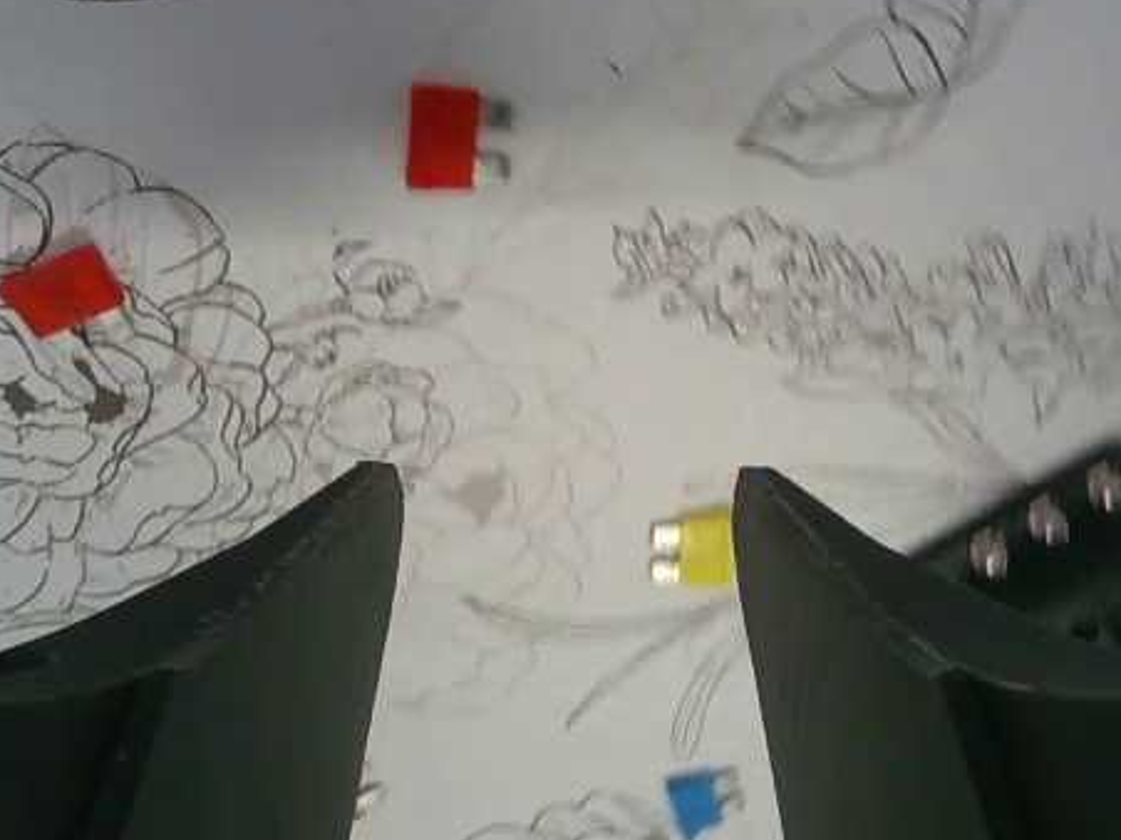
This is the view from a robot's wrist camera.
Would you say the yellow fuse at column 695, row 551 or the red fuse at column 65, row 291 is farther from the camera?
yellow fuse
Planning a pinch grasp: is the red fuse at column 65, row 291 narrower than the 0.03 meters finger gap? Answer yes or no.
Yes.
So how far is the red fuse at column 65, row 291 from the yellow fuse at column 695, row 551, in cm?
14.1
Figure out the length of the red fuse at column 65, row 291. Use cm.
1.8
